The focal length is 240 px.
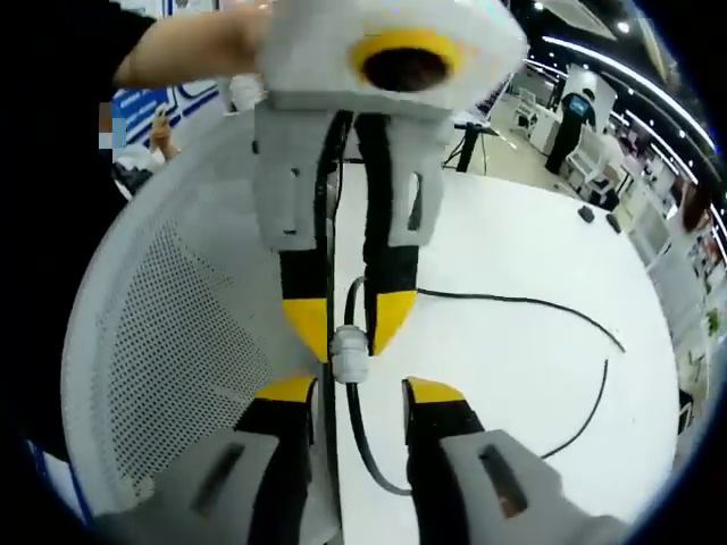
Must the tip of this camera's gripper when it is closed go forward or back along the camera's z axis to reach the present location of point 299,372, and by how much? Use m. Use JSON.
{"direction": "forward", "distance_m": 0.132}

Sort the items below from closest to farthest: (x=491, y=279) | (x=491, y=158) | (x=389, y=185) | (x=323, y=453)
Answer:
(x=389, y=185)
(x=323, y=453)
(x=491, y=279)
(x=491, y=158)

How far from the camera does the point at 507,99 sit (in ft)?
12.098

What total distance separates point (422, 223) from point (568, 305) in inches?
16.48

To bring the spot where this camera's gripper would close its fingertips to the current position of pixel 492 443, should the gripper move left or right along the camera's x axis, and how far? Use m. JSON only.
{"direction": "right", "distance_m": 0.033}

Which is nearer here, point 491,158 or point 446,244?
point 446,244

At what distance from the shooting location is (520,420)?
0.221m

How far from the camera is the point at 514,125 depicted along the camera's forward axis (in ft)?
10.832

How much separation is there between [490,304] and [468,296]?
0.122ft

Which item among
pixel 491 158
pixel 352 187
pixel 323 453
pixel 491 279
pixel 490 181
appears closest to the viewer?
pixel 323 453

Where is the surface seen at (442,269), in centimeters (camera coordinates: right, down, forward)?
(11.8, -1.0, 34.9)

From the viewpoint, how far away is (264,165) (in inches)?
3.06

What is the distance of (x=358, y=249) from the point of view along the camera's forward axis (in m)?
0.361

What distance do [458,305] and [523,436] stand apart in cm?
21.2

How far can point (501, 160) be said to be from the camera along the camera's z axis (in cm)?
220.7

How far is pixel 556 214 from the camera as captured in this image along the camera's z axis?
478mm

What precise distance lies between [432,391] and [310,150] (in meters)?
0.107

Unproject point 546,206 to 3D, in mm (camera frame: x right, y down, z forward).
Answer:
(494, -189, 491)

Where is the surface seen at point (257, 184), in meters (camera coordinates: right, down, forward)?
(-0.041, -0.035, 0.081)

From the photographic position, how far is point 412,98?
62 mm

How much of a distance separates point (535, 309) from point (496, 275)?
90 millimetres

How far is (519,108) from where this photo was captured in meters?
2.841

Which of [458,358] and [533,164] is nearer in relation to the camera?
[458,358]

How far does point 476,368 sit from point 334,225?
30.0cm

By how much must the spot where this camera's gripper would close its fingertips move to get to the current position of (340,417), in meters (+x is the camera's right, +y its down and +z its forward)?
(-0.030, 0.093, 0.104)

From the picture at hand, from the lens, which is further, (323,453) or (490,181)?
(490,181)

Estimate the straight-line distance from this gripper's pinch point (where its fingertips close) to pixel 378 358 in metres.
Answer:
0.151
